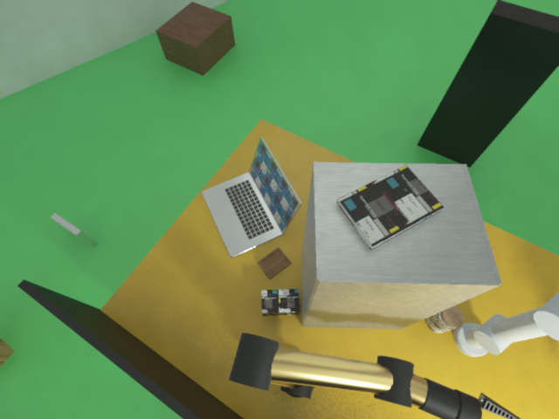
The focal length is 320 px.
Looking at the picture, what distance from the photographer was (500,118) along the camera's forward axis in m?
2.118

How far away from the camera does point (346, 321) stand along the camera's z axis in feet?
3.351

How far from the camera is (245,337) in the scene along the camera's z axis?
0.713 meters

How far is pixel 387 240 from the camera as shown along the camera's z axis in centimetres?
65.8

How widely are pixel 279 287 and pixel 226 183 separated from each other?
0.510 meters

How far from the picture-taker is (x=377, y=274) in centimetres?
62.6

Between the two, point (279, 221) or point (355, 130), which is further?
point (355, 130)

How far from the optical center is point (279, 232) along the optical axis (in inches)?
51.40

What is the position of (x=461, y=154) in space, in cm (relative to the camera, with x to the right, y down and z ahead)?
(140.9, -42.2, 250.3)

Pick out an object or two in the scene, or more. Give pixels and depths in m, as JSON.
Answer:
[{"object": "book", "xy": [389, 206], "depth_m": 0.676}, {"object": "laptop", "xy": [253, 204], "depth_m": 1.366}, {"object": "tray", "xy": [274, 263], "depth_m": 1.255}, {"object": "box", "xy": [280, 302], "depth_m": 1.128}]

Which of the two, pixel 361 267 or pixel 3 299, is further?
pixel 3 299

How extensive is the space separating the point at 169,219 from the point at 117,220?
381 millimetres

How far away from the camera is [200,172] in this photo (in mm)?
2575

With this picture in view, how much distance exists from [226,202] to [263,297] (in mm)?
448

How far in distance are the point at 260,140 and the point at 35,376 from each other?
1.956 meters

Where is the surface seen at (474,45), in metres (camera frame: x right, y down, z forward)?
(1.128, -0.946, 1.869)

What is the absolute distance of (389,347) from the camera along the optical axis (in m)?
1.111

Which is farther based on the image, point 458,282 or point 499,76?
point 499,76
